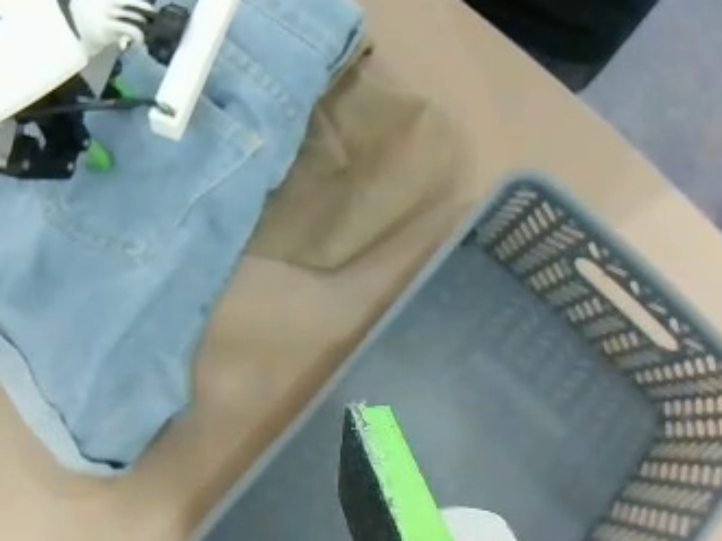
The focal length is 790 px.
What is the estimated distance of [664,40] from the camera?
1.456 metres

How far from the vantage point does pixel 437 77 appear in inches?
20.79

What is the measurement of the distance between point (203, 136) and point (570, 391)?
27.6 cm

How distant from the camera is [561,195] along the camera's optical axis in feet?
1.258

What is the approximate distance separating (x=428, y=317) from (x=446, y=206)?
7.6cm

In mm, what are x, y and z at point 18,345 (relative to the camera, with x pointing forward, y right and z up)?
(425, -196, -45)

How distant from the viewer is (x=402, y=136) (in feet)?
1.621

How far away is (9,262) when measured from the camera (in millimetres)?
420

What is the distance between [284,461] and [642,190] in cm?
30.4

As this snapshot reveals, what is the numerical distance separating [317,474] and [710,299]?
0.293 metres

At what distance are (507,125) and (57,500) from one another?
1.283ft

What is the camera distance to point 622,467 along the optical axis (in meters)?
0.480

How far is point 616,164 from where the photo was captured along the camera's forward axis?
1.757 ft

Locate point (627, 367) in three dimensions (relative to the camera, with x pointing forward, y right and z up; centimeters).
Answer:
(48.2, 16.9, -6.2)

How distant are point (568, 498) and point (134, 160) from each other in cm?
33.6

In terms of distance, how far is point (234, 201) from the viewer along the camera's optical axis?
457 mm

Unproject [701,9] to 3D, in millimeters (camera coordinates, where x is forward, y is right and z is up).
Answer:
(1473, 711, 525)

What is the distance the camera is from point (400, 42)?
52.9 centimetres
